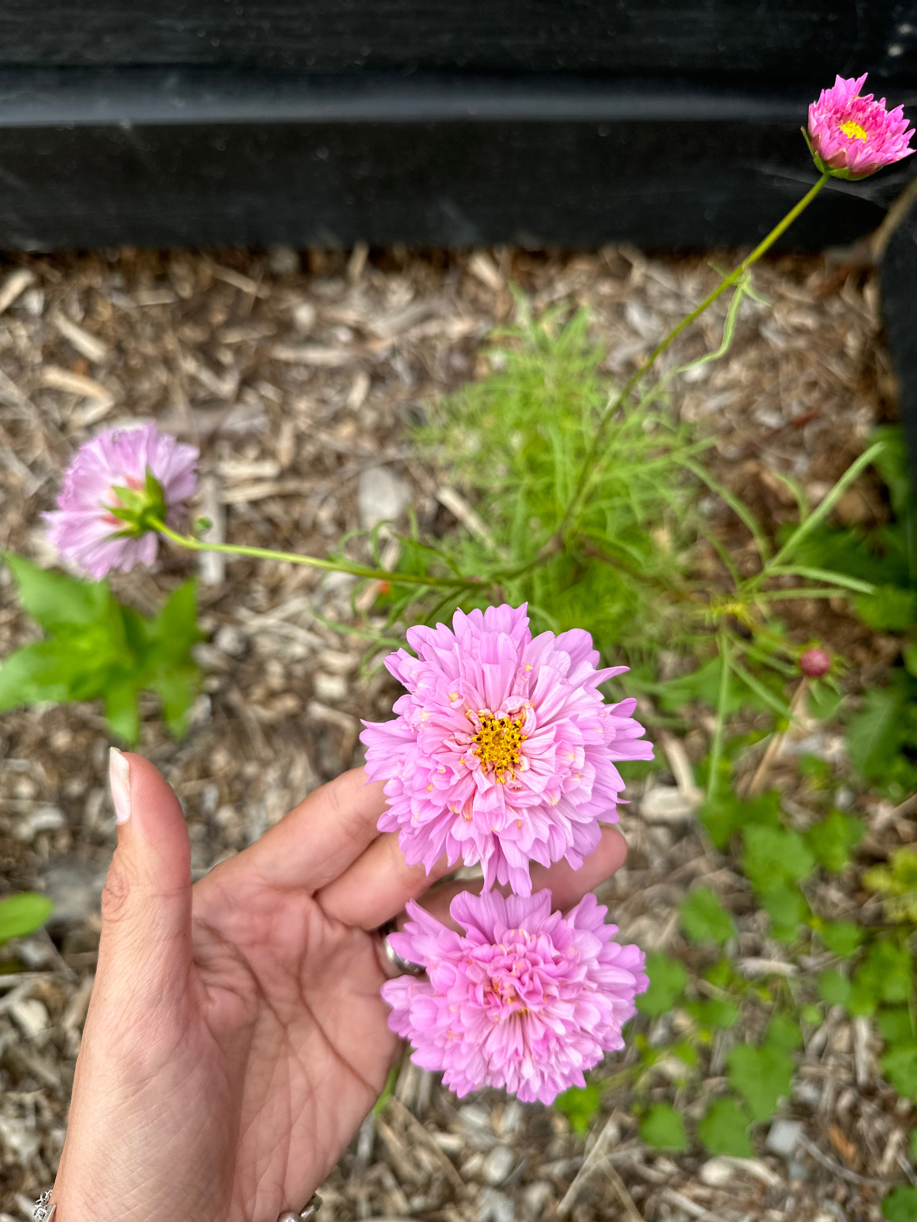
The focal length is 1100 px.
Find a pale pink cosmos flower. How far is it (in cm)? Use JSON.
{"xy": [500, 747], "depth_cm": 27.7}
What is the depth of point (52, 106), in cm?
40.2
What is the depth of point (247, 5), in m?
0.375
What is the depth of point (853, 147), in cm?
27.4
